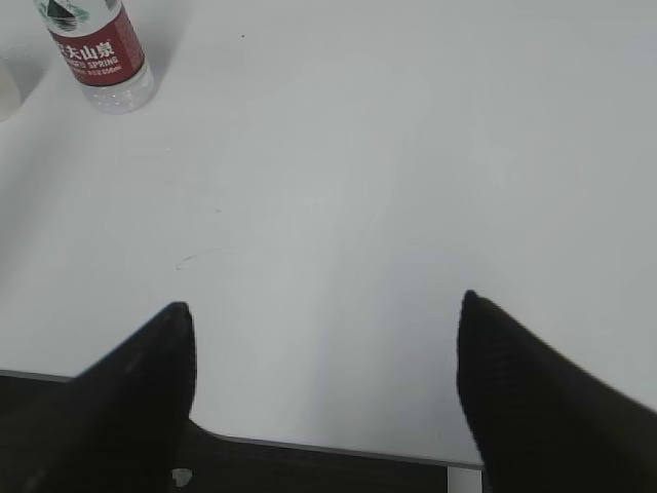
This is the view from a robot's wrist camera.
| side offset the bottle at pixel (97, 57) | 0.176 m left |
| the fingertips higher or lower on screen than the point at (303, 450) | higher |
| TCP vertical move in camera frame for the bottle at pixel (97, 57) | up |
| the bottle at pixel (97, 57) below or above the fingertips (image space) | above |
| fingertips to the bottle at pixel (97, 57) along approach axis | 0.331 m |
